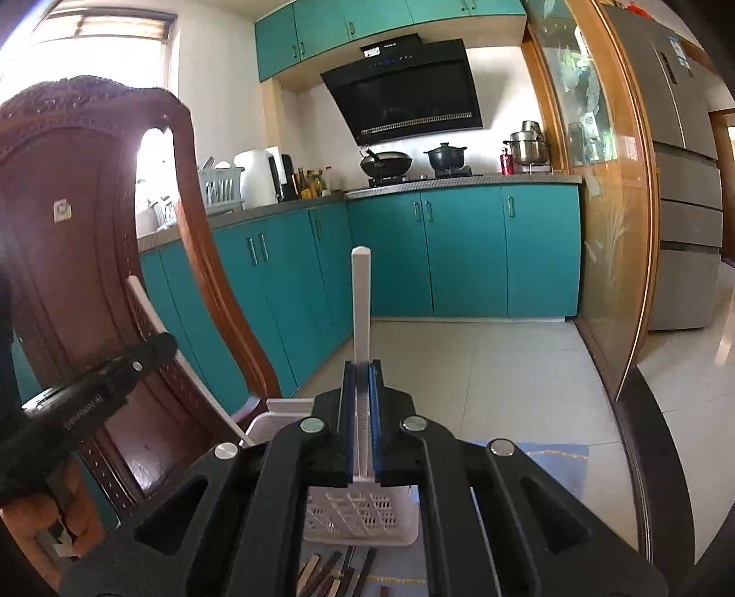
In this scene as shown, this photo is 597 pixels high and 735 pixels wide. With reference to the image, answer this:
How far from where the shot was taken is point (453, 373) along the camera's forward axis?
44.86 inches

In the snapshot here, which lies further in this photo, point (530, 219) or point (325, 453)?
point (530, 219)

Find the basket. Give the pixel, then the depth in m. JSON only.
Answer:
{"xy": [363, 515], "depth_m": 0.178}

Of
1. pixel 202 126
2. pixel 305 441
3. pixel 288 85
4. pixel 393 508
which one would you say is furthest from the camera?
pixel 288 85

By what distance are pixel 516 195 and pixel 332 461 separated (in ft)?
4.646

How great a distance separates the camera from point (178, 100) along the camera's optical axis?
27.1cm

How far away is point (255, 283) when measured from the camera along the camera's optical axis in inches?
36.54

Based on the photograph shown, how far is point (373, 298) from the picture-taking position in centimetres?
167.5

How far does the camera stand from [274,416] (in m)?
0.239

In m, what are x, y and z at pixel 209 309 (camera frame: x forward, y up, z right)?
(0.331, -0.016, -0.202)

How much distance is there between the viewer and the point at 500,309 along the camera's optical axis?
1395mm

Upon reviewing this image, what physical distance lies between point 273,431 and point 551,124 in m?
2.000

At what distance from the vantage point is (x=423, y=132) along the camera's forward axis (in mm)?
1585

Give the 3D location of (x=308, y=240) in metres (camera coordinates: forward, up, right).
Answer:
(1.205, 0.250, -0.242)

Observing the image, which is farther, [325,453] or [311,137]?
[311,137]

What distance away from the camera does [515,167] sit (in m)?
1.443

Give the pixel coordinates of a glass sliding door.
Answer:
(607, 207)

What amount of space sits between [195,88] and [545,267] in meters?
2.117

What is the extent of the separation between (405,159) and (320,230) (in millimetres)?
697

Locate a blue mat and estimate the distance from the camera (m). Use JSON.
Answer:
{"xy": [542, 455], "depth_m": 0.255}
